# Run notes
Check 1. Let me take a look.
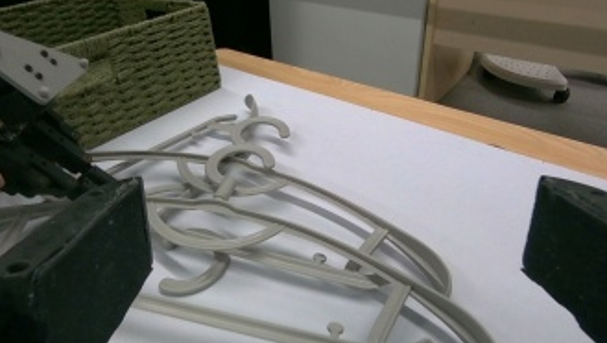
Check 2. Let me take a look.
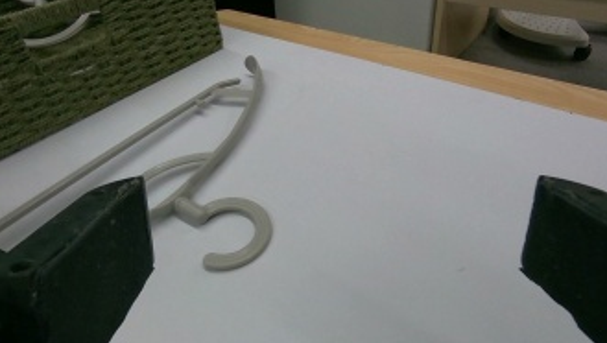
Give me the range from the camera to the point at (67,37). Approx. 0.415 m
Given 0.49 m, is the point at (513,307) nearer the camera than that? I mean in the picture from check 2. Yes
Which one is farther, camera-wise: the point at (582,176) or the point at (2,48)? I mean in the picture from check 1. The point at (582,176)
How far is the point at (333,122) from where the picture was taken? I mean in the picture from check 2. Approx. 0.394 m
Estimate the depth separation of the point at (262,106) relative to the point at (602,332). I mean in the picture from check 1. Approx. 0.459 m
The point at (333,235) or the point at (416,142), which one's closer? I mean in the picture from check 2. The point at (333,235)
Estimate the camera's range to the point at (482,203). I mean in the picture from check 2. Approx. 0.297 m
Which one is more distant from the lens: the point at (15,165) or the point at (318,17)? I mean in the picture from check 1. The point at (318,17)
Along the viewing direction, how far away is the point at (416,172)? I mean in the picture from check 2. Approx. 0.330 m
